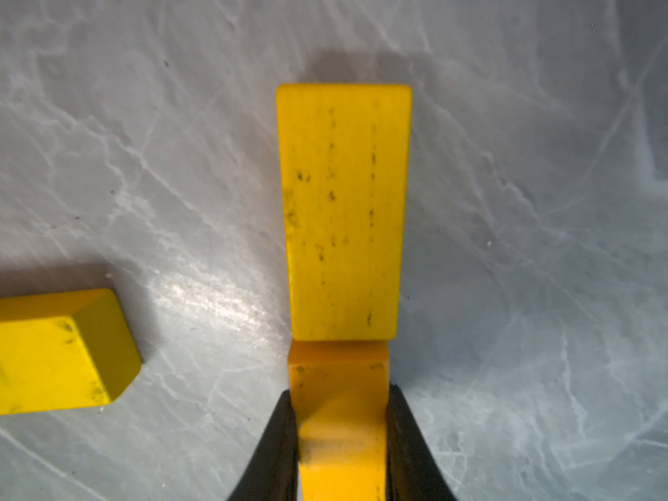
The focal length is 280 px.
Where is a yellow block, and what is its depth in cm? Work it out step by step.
Location: (45, 352)
Edges: (37, 295), (48, 409)
Span in the image = sqrt((48 - 37)^2 + (409 - 295)^2) = 115 px
Real span ≈ 3.1 cm
Depth = focal length * real span / span in the image = 280 * 3.1 / 115 = 7.5 cm
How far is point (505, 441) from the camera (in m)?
0.111
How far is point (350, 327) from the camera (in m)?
0.075
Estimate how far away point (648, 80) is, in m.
0.072
